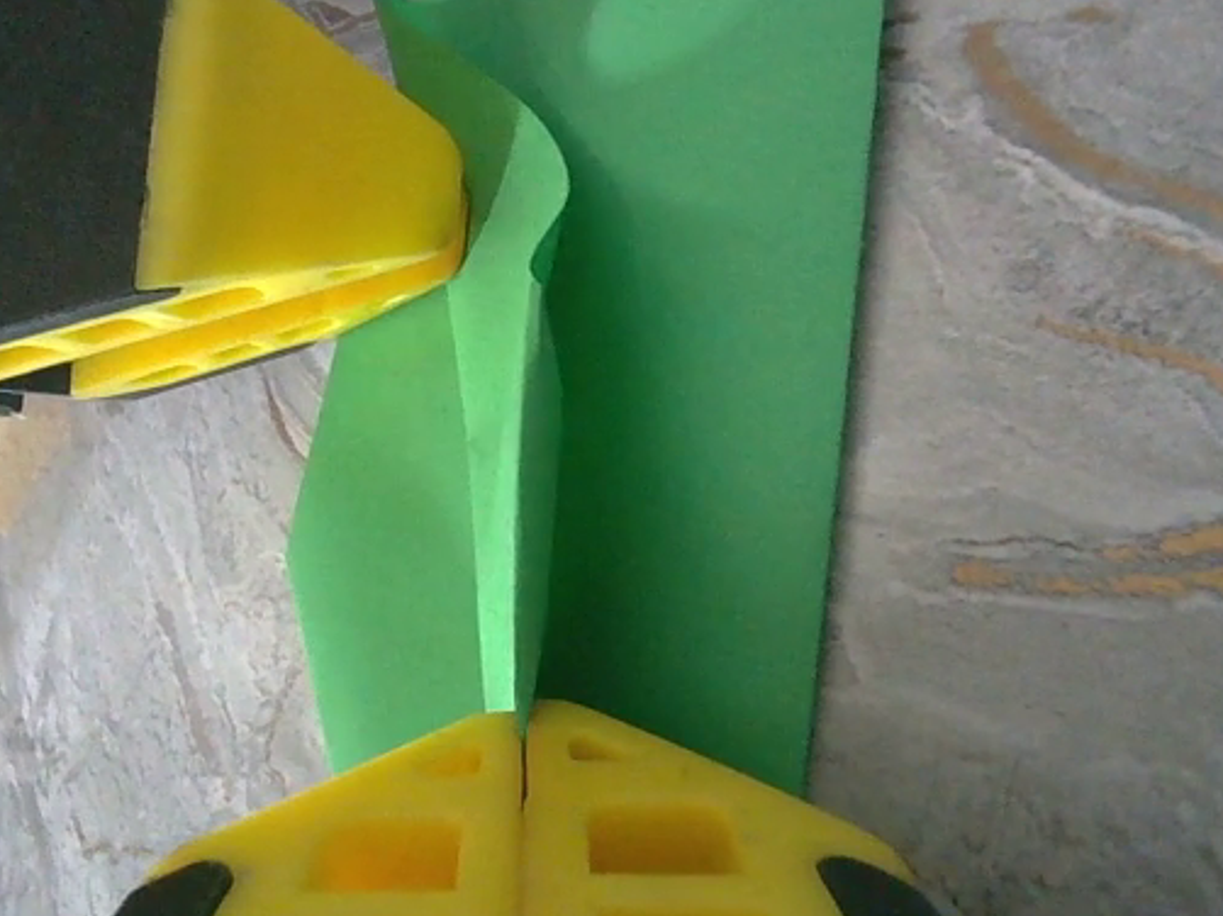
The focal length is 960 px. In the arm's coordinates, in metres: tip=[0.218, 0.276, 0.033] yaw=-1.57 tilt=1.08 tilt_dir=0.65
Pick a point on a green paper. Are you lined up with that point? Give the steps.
Green paper: pixel (690, 25)
Going straight down, the gripper lands at: (639, 754)
Error right in the picture ~ 0.022 m
Error up in the picture ~ 0.078 m
Picture right, in the arm's axes = (cos(yaw), sin(yaw)) = (cos(-1.57), sin(-1.57)) = (0.001, -1.000)
Picture up, in the arm's axes = (-sin(yaw), cos(yaw)) = (1.000, 0.001)
Move = error right * picture right + error up * picture up = 0.022 * (0.001, -1.000) + 0.078 * (1.000, 0.001) = (0.078, -0.022) m
Target = tip + move = (0.218, 0.276) + (0.078, -0.022) = (0.296, 0.254) m
Length of the move = sqrt(0.078**2 + (-0.022)**2) = 0.081 m
Lined up (within 0.02 m)? 0.081 >= 0.02, so no
